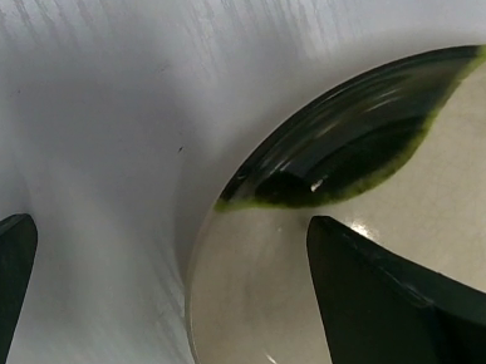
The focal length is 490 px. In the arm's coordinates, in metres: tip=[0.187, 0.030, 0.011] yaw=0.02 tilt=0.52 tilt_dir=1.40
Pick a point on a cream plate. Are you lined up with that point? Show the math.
Cream plate: pixel (452, 156)
Where the gripper would land: (171, 223)
Error right in the picture ≈ 0.083 m
Error up in the picture ≈ 0.020 m
Picture right, in the arm's axes = (cos(yaw), sin(yaw)) = (cos(0.02), sin(0.02)) = (1.000, 0.020)
Picture up, in the arm's axes = (-sin(yaw), cos(yaw)) = (-0.020, 1.000)
Move = error right · picture right + error up · picture up = 0.083 · (1.000, 0.020) + 0.020 · (-0.020, 1.000) = (0.083, 0.022) m
Target = tip + move = (0.187, 0.030) + (0.083, 0.022) = (0.270, 0.052) m
Length of the move = √(0.083² + 0.022²) = 0.086 m
Lined up (within 0.02 m)? 0.086 ≥ 0.02, so no
